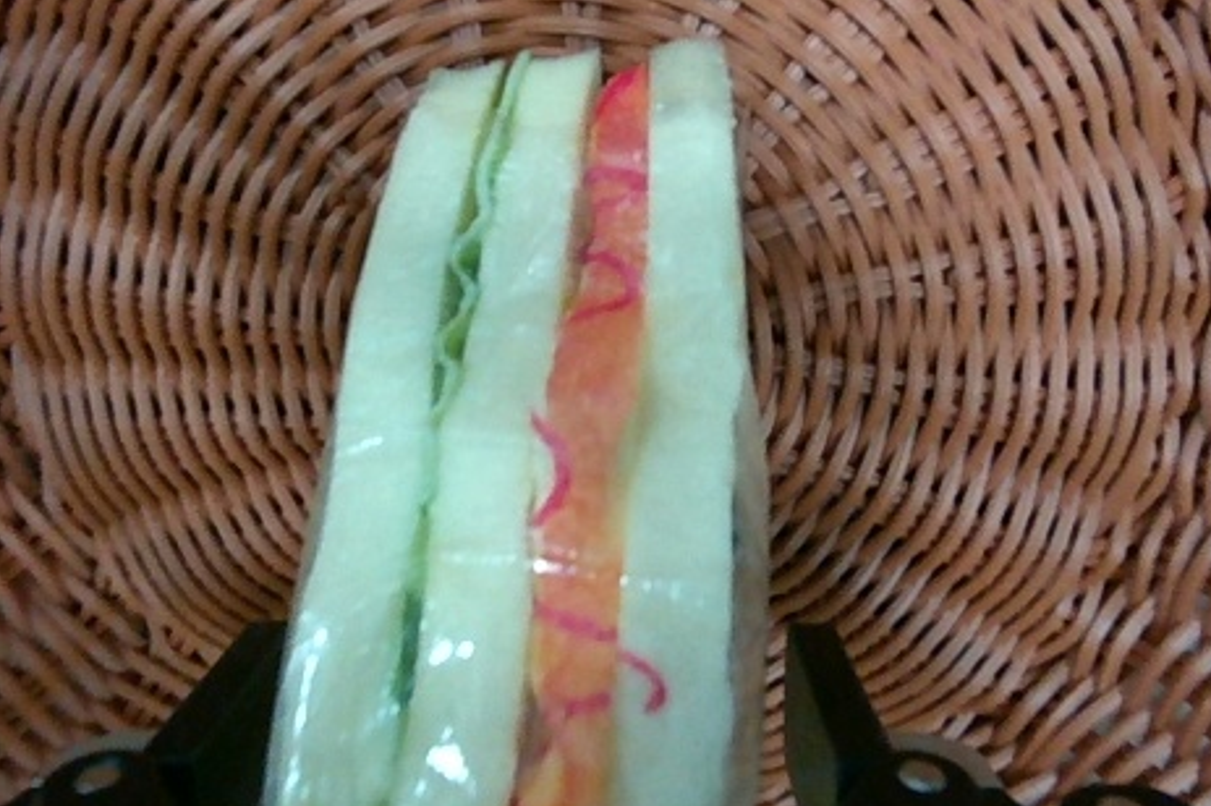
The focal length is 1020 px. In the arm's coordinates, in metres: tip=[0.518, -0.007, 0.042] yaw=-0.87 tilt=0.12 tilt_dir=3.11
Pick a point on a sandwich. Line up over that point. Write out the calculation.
Sandwich: at (537, 553)
Going straight down, the gripper lands at: (570, 571)
Gap right in the image ≈ 0.006 m, after correcting for the viewing angle (in raw pixels, the point is left of the landing spot)
Gap up in the image ≈ 0.041 m
Image right, in the arm's axes = (cos(yaw), sin(yaw)) = (cos(-0.87), sin(-0.87)) = (0.645, -0.764)
Image up, in the arm's axes = (-sin(yaw), cos(yaw)) = (0.764, 0.645)
Move = gap right * image right + gap up * image up = 0.006 * (0.645, -0.764) + 0.041 * (0.764, 0.645) = (0.035, 0.022) m
New position = tip + move = (0.518, -0.007) + (0.035, 0.022) = (0.553, 0.015) m
Length of the move = sqrt(0.035^2 + 0.022^2) = 0.041 m
Lined up already (within 0.02 m)? 0.041 >= 0.02, so no
